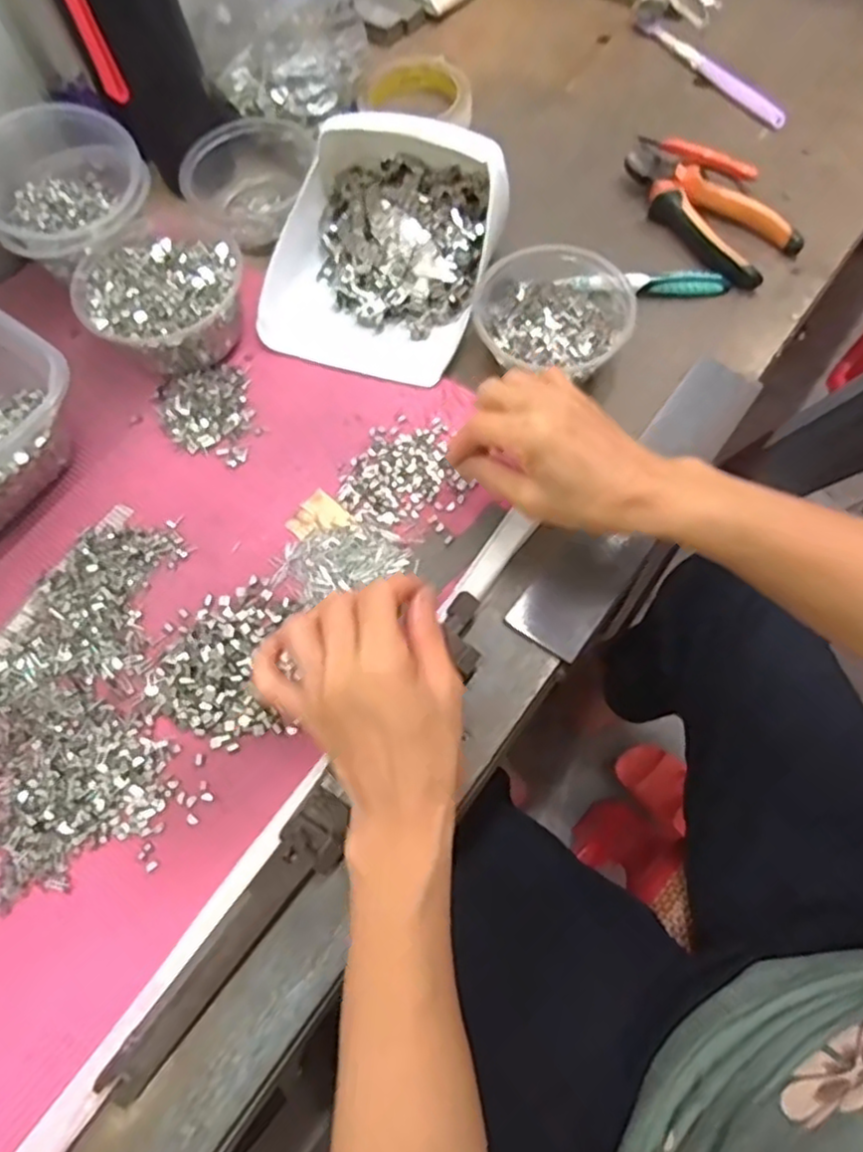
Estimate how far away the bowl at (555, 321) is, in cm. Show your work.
Edge pixels: (471, 313), (636, 313)
True size parallel to the image plane ≈ 11.6 cm
Size in pixels = 636 - 471 = 165 px
Focal length ≈ 690 px
Distance from the camera = focal length * true size / size in pixels = 690 * 11.6 / 165 = 48.5 cm
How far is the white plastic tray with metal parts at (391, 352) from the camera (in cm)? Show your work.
Edge pixels: (437, 120), (342, 371)
True size parallel to the image plane ≈ 19.4 cm
Size in pixels = sqrt((437 - 342)^2 + (371 - 120)^2) = 268 px
Distance from the camera = focal length * true size / size in pixels = 690 * 19.4 / 268 = 49.9 cm
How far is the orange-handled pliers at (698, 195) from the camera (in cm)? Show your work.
Edge pixels: (653, 141), (792, 258)
True size parallel to the image plane ≈ 14.3 cm
Size in pixels = sqrt((792 - 653)^2 + (258 - 141)^2) = 182 px
Distance from the camera = focal length * true size / size in pixels = 690 * 14.3 / 182 = 54.2 cm
